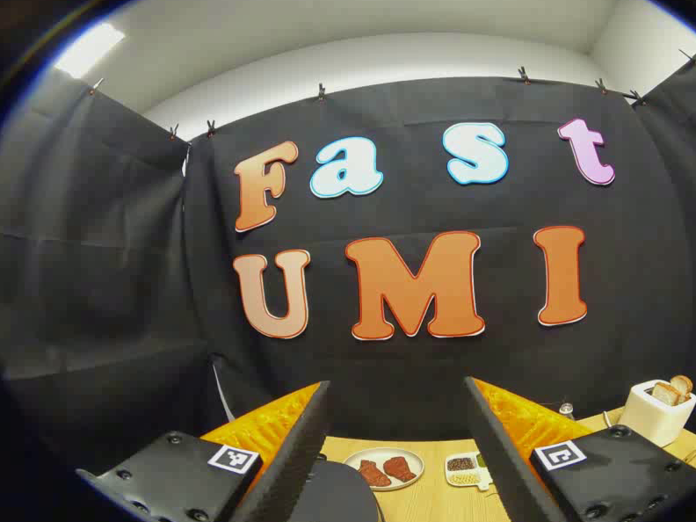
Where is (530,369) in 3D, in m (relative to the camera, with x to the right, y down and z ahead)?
(0.478, 0.337, 0.585)

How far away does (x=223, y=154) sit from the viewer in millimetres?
1056

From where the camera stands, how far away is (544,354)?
22.67 inches

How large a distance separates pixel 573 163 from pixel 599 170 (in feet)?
0.33

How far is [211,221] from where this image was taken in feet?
3.43

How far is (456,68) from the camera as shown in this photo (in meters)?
0.76

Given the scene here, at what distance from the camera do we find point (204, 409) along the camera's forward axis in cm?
86.3

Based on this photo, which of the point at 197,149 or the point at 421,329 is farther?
the point at 197,149

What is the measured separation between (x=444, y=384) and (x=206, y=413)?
920mm

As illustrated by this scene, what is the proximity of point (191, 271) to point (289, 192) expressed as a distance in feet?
1.85

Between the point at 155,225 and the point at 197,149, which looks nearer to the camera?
the point at 155,225

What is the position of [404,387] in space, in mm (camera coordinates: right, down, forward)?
(147, 404, 701)

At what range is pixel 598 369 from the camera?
0.48m

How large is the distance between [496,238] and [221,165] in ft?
3.54

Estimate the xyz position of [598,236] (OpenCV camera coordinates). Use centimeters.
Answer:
(68.9, -8.1, 55.1)

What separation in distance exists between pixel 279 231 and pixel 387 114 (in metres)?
0.55

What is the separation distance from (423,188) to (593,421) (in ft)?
3.00

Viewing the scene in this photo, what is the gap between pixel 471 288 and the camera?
0.64m

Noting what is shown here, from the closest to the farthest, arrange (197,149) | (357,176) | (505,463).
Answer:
(505,463) < (357,176) < (197,149)

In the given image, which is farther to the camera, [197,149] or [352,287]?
[197,149]

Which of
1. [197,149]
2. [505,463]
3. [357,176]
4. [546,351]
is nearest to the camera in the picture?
[505,463]

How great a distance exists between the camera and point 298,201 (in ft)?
2.86

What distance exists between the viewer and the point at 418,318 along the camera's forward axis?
2.245ft
